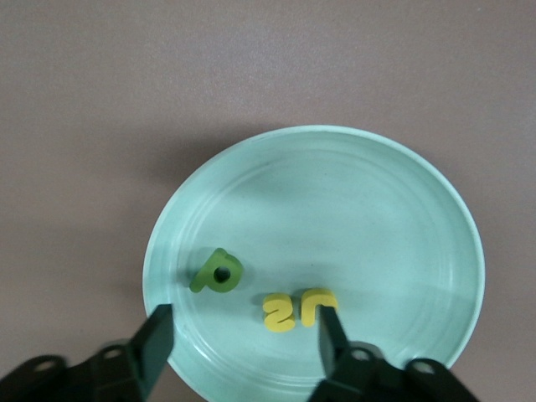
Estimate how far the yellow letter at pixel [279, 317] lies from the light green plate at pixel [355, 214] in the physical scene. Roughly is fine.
8 cm.

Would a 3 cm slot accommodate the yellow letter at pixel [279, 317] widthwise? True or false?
True.

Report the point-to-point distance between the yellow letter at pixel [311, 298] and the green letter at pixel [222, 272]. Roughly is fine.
6 cm.

